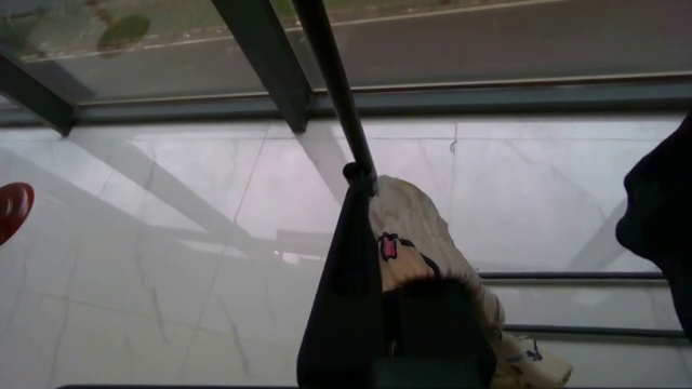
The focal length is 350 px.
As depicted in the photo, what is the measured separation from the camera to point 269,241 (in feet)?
4.121

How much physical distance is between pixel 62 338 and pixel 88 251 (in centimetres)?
33.7

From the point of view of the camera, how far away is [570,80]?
1186mm

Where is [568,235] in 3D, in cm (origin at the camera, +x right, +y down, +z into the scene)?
(66.8, 11.5, 102.1)

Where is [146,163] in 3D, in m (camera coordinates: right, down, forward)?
(-0.885, -0.147, 1.603)

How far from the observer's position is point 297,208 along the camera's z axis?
1294mm

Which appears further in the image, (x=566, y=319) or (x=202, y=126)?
(x=202, y=126)

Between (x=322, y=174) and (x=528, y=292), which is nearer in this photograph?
(x=528, y=292)

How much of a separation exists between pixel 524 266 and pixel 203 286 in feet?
3.426

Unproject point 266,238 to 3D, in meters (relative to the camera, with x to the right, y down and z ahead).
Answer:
(-0.266, 0.152, 1.266)

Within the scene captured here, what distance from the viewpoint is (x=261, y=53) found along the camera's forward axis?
1.139 metres

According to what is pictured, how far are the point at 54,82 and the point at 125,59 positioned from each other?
51.4cm

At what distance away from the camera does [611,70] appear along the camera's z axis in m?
1.150

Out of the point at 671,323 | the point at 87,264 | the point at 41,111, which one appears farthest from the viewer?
the point at 41,111

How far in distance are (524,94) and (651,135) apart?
1.287ft

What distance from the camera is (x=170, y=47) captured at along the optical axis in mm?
1337

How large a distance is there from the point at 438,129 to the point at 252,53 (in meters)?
0.697

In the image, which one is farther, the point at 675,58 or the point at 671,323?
the point at 675,58

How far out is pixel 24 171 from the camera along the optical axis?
1.797 m

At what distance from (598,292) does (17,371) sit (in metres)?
1.897

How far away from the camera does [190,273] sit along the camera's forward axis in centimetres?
126.9

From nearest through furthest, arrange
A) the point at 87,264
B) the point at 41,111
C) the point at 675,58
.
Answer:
the point at 675,58 < the point at 87,264 < the point at 41,111

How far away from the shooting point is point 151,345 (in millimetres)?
1173
